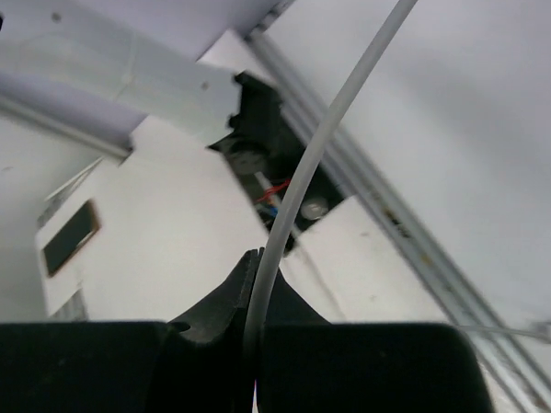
quick q: the point at (166, 83) farther from cam than the point at (355, 143)?
Answer: no
How much distance separates the camera from the point at (479, 275)? Round it. Write numbers in words.
Answer: thirteen inches
How far apart, point to point, are the point at (277, 170) and the point at (308, 109)? Round it. Write numbers in words.
Answer: four inches
